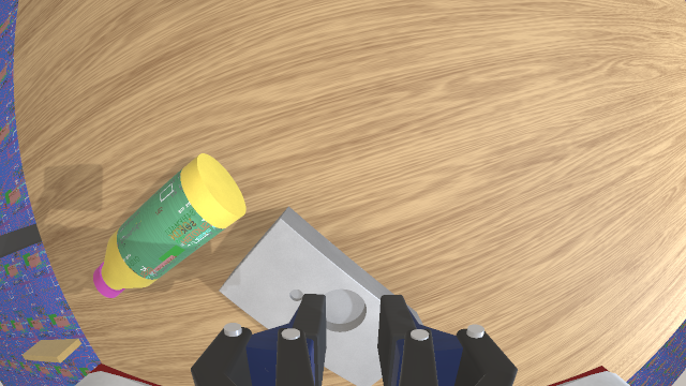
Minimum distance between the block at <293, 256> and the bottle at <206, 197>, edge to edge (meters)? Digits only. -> 0.02
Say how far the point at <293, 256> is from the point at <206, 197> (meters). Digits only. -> 0.06
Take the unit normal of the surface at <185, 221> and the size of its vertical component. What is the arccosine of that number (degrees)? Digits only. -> 16
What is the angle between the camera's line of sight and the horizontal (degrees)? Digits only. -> 81
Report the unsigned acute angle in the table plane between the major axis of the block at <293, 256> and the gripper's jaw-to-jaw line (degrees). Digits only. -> 42
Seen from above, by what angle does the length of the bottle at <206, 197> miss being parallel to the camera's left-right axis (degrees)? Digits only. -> 34
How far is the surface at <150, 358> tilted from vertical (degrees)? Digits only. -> 90
